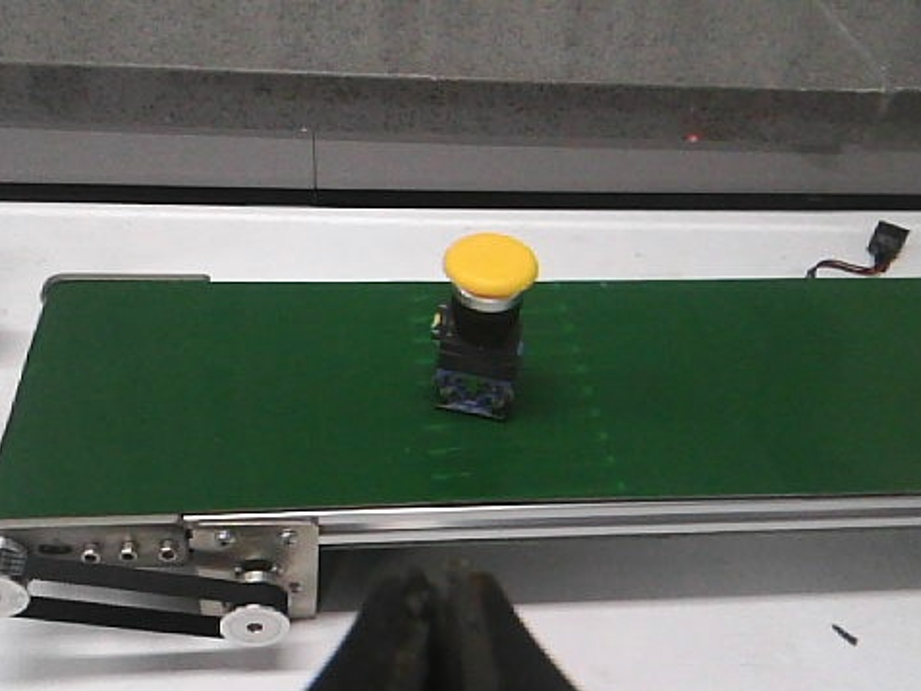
Question: In the real world, how wide is the yellow button at (489, 265), in cm? Answer in JSON.
Answer: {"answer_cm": 3.8}

